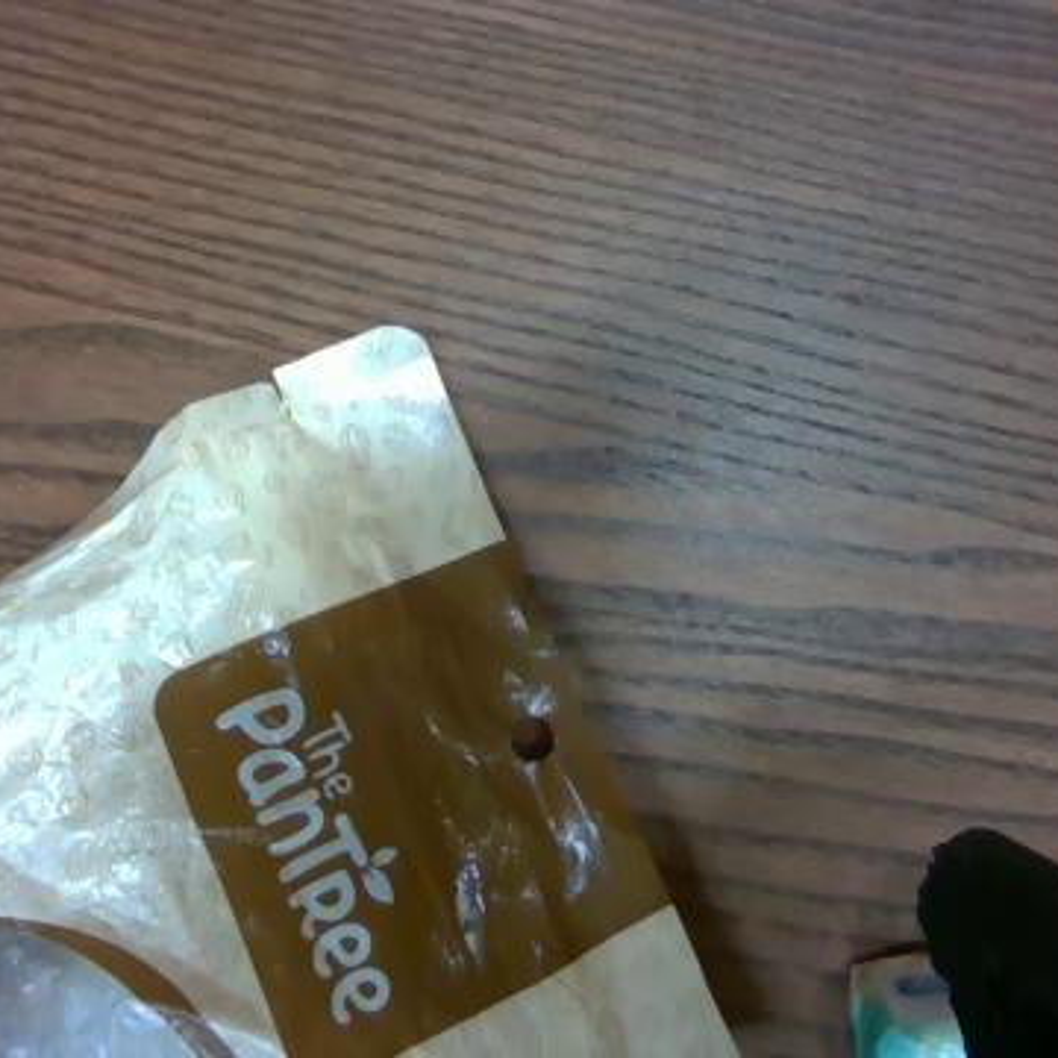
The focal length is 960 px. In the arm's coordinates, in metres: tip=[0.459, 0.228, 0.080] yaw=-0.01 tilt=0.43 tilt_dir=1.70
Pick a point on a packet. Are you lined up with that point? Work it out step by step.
Packet: pixel (242, 730)
Spot straight below the gripper: (506, 731)
Error right in the image ≈ -0.042 m
Error up in the image ≈ 0.003 m
Image right, in the arm's axes = (cos(yaw), sin(yaw)) = (cos(-0.01), sin(-0.01)) = (1.000, -0.010)
Image up, in the arm's axes = (-sin(yaw), cos(yaw)) = (0.010, 1.000)
Move = error right * image right + error up * image up = -0.042 * (1.000, -0.010) + 0.003 * (0.010, 1.000) = (-0.042, 0.003) m
New position = tip + move = (0.459, 0.228) + (-0.042, 0.003) = (0.417, 0.231) m
Length of the move = sqrt((-0.042)^2 + 0.003^2) = 0.042 m
Lined up (within 0.02 m)? 0.042 >= 0.02, so no
